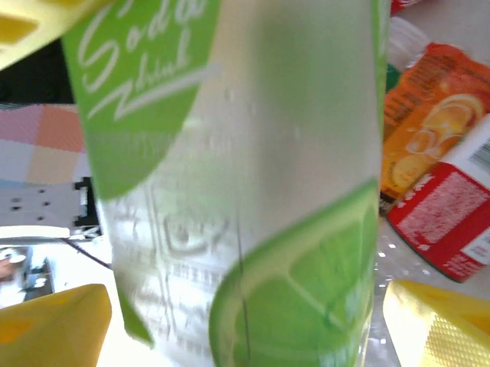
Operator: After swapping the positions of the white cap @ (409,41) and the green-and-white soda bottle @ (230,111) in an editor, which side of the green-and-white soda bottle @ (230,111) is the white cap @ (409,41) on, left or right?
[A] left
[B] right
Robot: [A] left
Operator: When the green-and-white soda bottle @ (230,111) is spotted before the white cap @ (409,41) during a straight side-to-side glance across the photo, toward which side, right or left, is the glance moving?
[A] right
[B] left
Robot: [A] right
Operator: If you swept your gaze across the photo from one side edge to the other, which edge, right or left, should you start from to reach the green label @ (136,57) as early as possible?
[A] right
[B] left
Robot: [B] left
